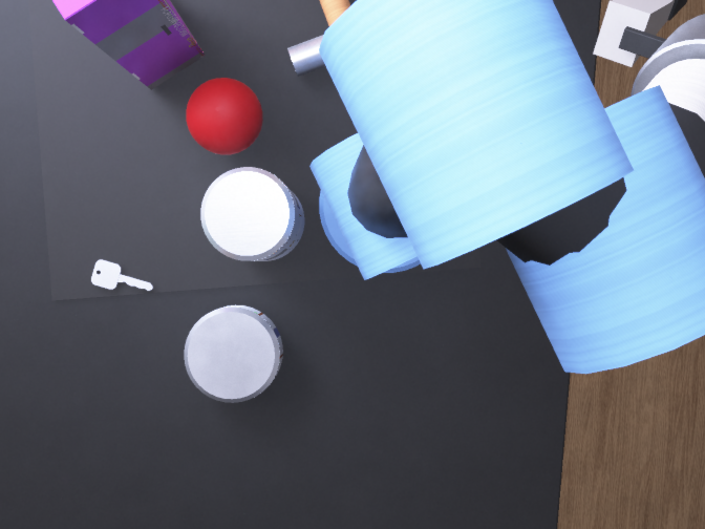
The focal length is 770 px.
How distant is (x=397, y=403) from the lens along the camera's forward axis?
0.710m

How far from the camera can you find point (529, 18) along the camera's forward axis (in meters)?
0.272

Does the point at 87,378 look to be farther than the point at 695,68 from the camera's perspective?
Yes

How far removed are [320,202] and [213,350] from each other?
0.528 ft

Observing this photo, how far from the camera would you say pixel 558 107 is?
0.270 metres

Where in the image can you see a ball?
[223, 115]

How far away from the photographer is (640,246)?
30.5 centimetres

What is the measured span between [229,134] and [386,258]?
0.624ft

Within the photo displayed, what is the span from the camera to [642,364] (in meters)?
1.607

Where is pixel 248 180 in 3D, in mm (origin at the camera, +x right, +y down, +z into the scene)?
(-81, -66, 600)

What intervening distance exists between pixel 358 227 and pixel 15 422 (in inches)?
15.36

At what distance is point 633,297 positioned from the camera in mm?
307

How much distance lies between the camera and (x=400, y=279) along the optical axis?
710 millimetres

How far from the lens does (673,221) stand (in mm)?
305

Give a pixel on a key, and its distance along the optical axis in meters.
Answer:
(114, 276), 0.709 meters

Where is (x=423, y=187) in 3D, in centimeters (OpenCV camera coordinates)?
(2.6, -2.8, 28.3)

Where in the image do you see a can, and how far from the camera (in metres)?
(233,354), 0.677 metres

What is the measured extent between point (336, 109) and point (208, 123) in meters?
0.125

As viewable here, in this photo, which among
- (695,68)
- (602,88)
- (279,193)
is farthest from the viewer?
(602,88)

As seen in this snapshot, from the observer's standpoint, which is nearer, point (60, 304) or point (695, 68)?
point (695, 68)
